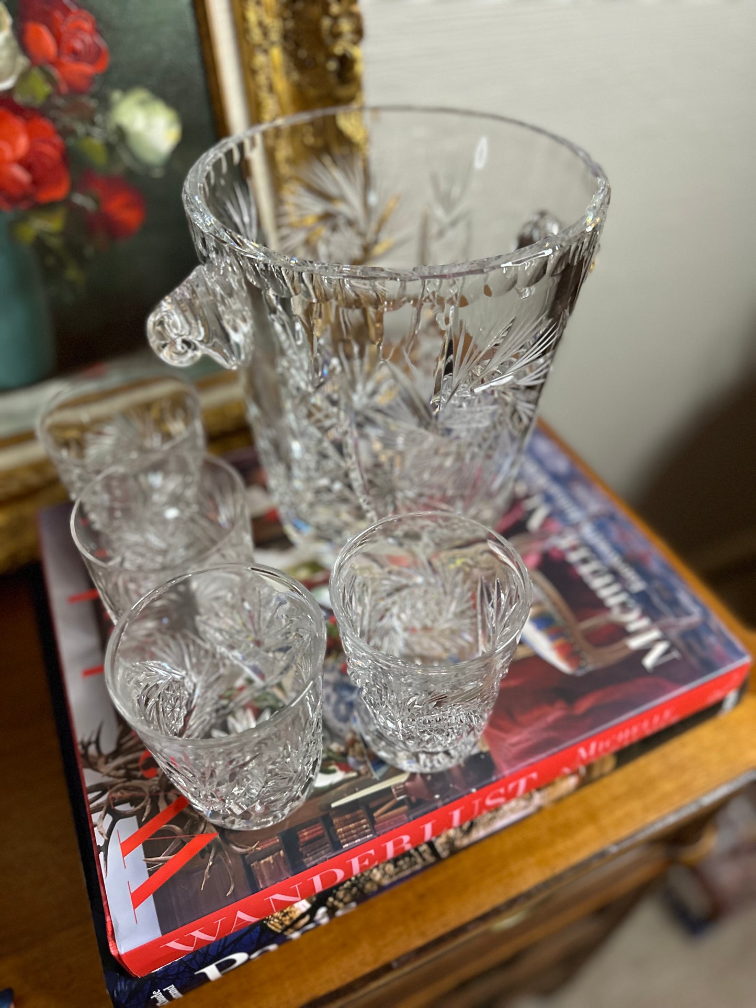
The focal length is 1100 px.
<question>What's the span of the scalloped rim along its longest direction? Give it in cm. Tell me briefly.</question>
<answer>About 17.7 cm, I think.</answer>
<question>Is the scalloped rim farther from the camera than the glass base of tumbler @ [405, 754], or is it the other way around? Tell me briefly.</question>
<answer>Farther: the glass base of tumbler</answer>
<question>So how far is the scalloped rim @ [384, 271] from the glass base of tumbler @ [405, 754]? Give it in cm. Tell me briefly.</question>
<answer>My estimate is 22.4 cm.</answer>
